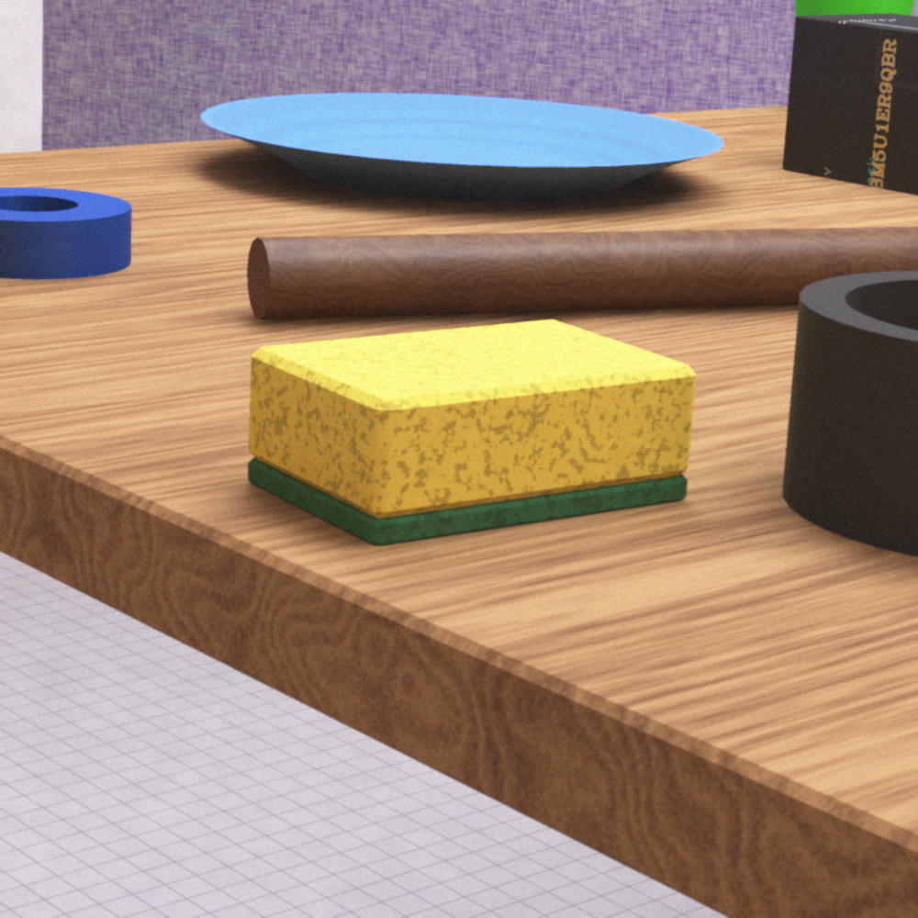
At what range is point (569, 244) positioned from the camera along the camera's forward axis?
76.4cm

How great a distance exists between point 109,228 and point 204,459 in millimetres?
229

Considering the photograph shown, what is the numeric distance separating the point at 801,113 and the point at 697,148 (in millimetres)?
88

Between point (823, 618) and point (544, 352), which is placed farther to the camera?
point (544, 352)

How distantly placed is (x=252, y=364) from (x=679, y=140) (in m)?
0.537

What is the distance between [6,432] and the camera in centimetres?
60.1

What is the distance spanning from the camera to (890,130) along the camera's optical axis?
1.064m

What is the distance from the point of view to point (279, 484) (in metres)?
0.555

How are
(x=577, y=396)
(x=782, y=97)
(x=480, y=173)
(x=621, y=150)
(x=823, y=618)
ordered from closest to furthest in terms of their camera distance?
(x=823, y=618), (x=577, y=396), (x=480, y=173), (x=621, y=150), (x=782, y=97)

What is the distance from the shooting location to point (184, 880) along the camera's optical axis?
6.936ft

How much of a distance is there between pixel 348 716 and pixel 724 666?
8.4 centimetres

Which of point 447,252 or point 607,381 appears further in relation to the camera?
point 447,252

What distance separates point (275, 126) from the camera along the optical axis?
42.19 inches

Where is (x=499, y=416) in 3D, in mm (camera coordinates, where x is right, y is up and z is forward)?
(9, 9, 534)

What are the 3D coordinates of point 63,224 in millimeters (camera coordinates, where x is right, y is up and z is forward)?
(-127, 75, 783)

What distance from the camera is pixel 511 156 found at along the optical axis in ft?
3.554

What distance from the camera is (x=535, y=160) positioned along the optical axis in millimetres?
1076
